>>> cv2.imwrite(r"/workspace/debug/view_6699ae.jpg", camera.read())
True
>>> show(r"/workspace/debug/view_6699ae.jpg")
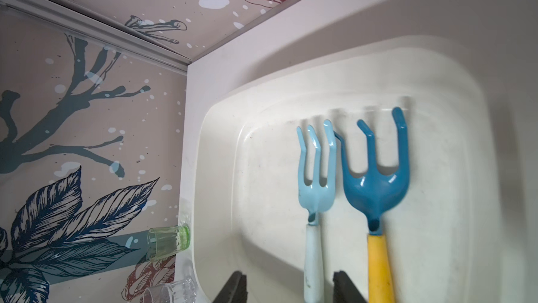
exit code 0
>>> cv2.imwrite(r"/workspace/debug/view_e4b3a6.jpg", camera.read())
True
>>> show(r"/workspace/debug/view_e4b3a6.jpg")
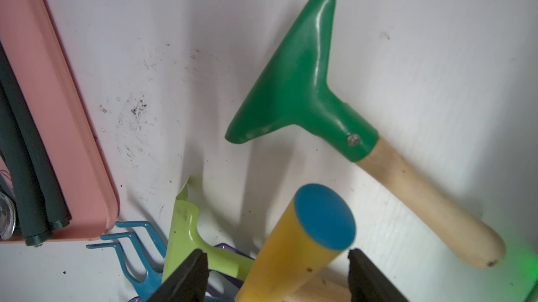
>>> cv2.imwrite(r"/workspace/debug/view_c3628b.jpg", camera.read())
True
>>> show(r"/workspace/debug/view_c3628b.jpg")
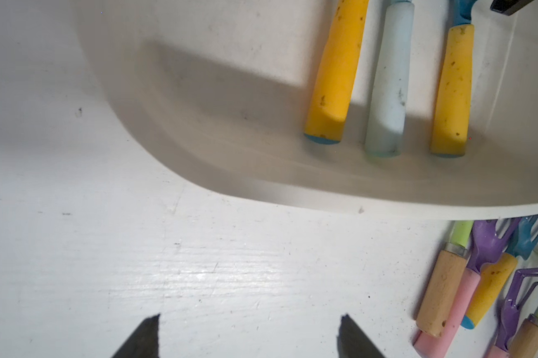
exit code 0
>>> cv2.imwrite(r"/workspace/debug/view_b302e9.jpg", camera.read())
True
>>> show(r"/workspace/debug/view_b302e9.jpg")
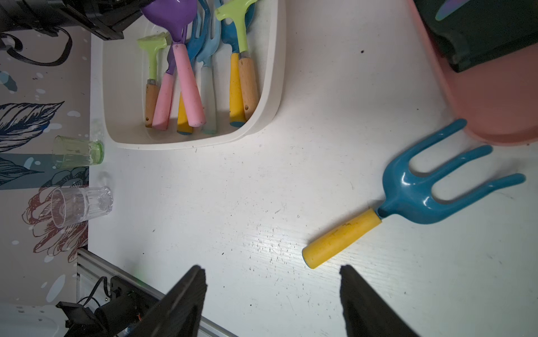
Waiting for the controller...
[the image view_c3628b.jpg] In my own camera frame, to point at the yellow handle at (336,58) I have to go up.
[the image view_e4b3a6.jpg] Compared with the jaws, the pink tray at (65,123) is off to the left.
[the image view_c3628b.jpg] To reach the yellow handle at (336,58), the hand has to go right.
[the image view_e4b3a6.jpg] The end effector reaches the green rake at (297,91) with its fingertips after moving 0.9 cm right, 6.8 cm up and 2.4 cm forward.
